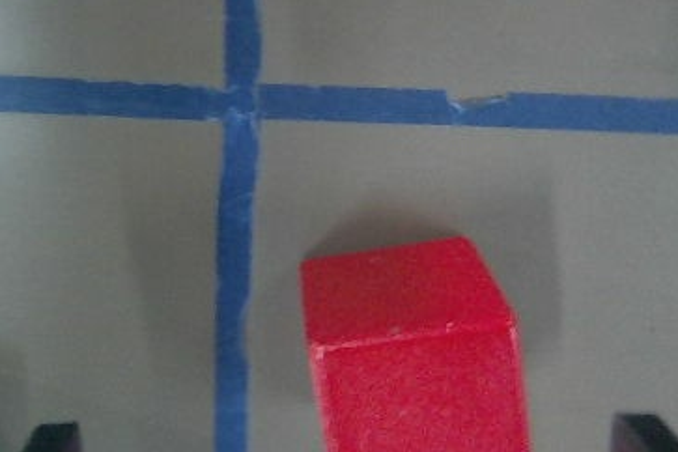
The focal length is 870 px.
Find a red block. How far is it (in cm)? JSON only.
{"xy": [409, 325], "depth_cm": 20.7}
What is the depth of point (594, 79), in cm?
23.6
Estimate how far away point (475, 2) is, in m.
0.231
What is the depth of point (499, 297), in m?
0.213
